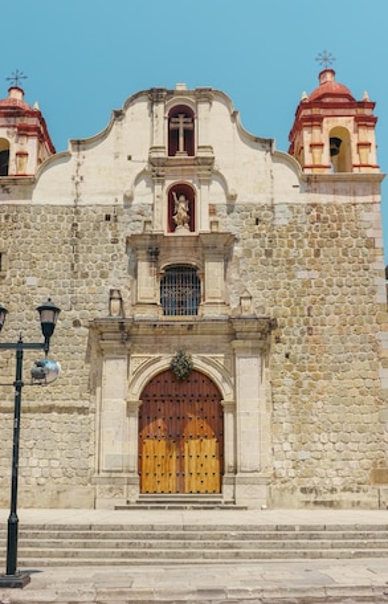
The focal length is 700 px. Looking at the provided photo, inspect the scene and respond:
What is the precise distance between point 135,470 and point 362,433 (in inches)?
215

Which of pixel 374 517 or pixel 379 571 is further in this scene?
pixel 374 517

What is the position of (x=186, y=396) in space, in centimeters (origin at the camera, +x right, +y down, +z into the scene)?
(-20, 232, 1729)

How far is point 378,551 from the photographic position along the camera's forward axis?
11.5 meters

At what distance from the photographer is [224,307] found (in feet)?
57.2

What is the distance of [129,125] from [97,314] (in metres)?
5.24

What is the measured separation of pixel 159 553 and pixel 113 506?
5.08m

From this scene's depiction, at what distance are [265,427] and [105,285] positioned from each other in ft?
17.3

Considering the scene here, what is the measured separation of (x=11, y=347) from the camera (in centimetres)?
1024

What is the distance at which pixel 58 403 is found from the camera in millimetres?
16889

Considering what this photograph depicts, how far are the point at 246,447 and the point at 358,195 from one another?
7070mm

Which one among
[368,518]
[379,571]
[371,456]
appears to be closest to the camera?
[379,571]

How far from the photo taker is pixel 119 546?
454 inches

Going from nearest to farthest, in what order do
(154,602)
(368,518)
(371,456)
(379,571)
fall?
1. (154,602)
2. (379,571)
3. (368,518)
4. (371,456)

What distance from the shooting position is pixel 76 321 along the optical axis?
1734 cm

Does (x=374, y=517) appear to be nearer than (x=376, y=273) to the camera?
Yes

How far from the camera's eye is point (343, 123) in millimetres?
18880

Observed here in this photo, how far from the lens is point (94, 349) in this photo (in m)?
17.2

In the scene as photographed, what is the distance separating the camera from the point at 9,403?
55.6 ft

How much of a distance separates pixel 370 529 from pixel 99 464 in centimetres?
678

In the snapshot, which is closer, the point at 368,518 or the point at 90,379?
the point at 368,518

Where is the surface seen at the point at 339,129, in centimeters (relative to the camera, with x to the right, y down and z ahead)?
(400, -475, 1909)

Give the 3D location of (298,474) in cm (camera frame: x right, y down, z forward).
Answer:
(245, 406, 1669)
